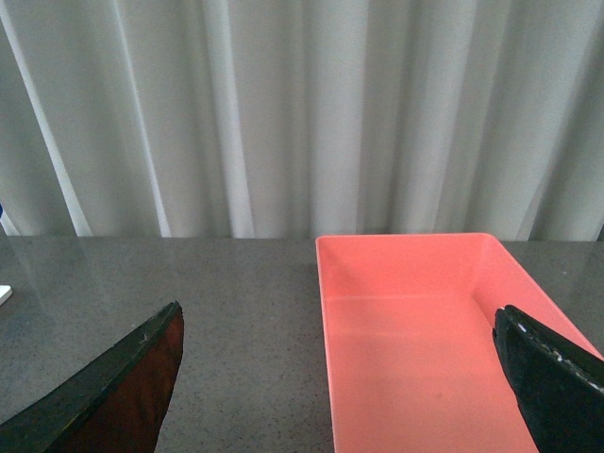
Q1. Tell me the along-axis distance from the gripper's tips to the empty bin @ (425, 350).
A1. 25.5 centimeters more.

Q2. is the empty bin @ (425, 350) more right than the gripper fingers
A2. Yes.

